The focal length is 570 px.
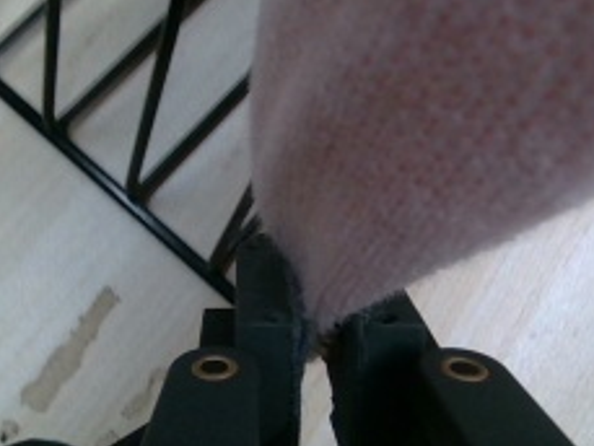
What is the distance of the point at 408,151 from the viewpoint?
0.07m

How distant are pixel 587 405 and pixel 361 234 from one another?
0.12 meters

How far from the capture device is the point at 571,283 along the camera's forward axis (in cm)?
17.1

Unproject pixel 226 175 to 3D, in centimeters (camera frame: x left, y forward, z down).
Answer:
(2.2, 17.0, -1.4)

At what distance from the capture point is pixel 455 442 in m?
0.06

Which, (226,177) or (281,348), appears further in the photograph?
(226,177)

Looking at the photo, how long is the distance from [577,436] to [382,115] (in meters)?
0.14

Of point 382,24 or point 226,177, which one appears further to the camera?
point 226,177

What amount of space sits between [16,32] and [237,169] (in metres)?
0.08

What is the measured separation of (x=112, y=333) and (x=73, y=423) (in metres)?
0.03

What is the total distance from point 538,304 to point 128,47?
0.483ft

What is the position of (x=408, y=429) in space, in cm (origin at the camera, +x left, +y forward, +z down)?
(-1.6, 8.1, 3.0)

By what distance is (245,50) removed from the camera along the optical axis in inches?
7.12

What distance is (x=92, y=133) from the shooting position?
0.557 ft

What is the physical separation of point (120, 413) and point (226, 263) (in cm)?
5.1

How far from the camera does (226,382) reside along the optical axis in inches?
2.74

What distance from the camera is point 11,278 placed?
15.7 centimetres

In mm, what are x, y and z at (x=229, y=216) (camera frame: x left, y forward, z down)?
(20, 167, -2)

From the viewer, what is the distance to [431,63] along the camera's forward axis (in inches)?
2.56

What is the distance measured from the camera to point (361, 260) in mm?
81

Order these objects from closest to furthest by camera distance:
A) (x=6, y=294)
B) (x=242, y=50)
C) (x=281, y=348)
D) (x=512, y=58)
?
(x=512, y=58) → (x=281, y=348) → (x=6, y=294) → (x=242, y=50)

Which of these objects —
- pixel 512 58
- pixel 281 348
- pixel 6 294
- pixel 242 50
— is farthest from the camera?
pixel 242 50

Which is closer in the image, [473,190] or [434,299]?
[473,190]
